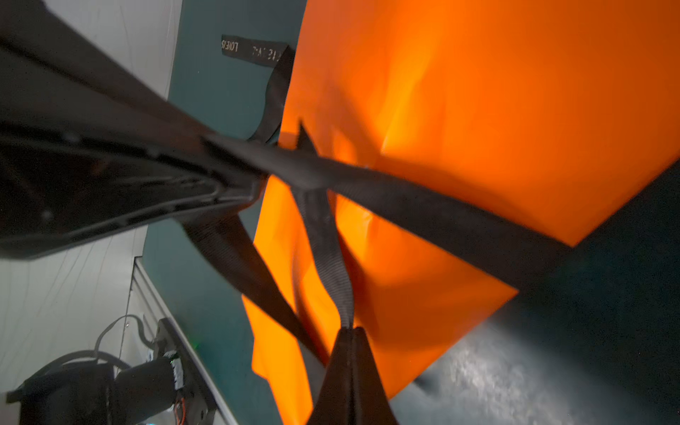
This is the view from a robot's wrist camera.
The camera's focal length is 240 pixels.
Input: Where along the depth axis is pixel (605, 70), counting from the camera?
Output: 2.5in
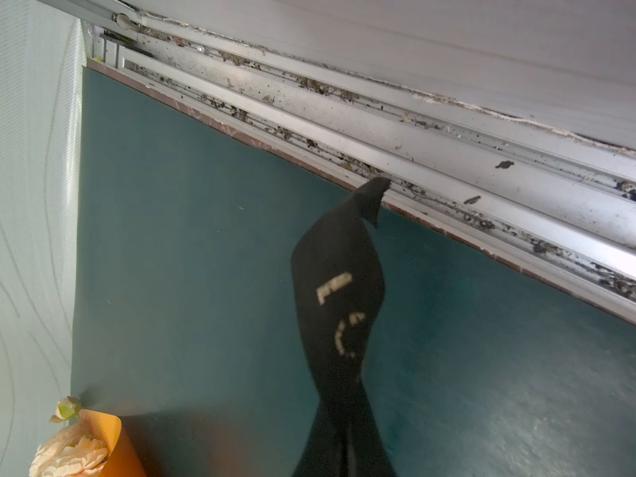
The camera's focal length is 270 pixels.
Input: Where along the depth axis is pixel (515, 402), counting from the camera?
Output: 4.7in
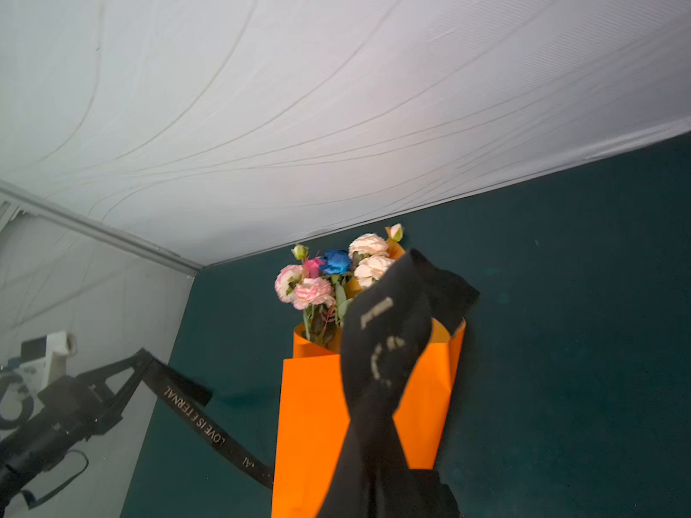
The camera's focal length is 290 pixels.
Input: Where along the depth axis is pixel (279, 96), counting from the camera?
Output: 15.1in
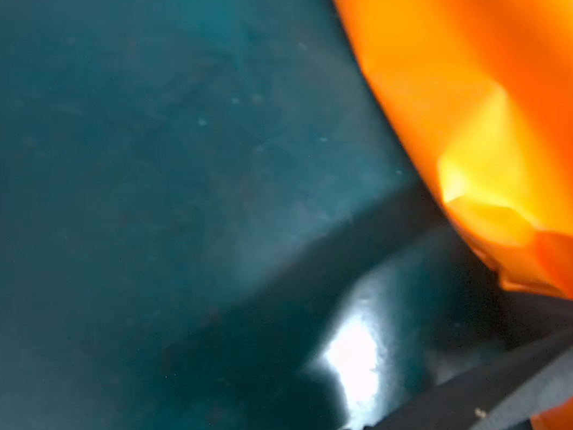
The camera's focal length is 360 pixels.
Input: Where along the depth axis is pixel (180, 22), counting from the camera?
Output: 3.3in
